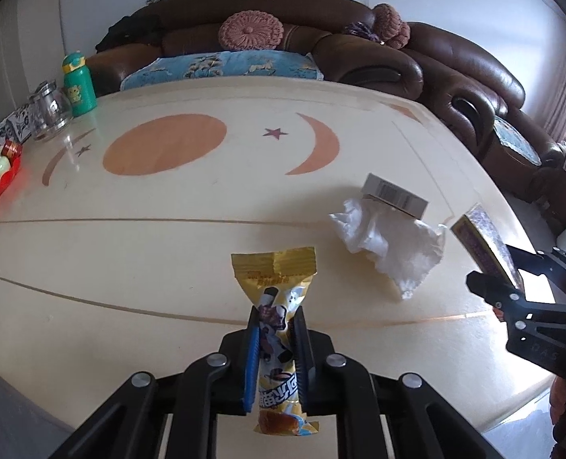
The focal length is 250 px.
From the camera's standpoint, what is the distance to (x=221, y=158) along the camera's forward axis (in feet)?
1.00

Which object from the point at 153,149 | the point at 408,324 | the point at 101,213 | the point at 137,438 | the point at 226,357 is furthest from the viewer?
the point at 153,149

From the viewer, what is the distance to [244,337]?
84mm

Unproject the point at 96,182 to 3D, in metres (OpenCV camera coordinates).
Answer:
(-0.259, -0.072, 0.270)

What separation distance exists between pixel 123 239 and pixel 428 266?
11.34 inches

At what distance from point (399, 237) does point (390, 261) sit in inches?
0.85

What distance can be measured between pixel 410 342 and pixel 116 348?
0.780 ft

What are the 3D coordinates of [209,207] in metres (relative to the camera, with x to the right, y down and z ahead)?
(-0.075, -0.024, 0.247)

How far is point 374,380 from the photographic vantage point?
64 millimetres

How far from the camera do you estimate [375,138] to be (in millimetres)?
388

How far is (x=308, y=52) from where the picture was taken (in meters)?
1.15

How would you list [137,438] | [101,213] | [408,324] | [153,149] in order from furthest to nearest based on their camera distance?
1. [153,149]
2. [101,213]
3. [408,324]
4. [137,438]

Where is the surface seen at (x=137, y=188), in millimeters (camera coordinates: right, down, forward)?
(-176, -54, 262)

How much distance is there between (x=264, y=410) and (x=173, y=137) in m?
0.38

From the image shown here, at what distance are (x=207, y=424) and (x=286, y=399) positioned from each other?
0.190 ft

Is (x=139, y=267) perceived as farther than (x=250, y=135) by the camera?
No

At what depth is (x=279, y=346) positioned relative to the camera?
92 millimetres

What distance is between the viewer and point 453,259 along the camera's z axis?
0.23m

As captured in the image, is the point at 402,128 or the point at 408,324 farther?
the point at 402,128

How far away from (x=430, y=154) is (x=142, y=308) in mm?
489

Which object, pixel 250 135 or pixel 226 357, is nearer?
pixel 226 357

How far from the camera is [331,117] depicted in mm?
422

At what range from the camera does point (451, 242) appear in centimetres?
24.4
